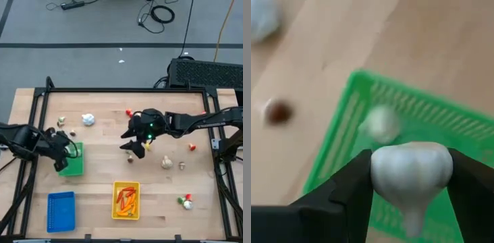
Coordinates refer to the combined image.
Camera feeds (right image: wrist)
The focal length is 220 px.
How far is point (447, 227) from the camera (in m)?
0.21
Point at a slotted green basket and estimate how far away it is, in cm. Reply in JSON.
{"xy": [466, 145], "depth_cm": 22.6}
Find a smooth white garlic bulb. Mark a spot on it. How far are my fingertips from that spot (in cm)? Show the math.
Where the fingertips would meet: at (406, 162), depth ≈ 11.0 cm
Smooth white garlic bulb: at (411, 170), depth ≈ 8.6 cm
Ahead = object depth − fingertip depth = 8.6 − 11.0 = -2.4 cm
Right of the fingertips ≈ 0.0 cm
Down from the fingertips ≈ -0.1 cm
Distance = √(ahead² + right² + down²) = √((-2.4)² + 0.0² + (-0.1)²) = 2.4 cm
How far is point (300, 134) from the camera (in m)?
0.23
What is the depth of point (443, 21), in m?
0.24
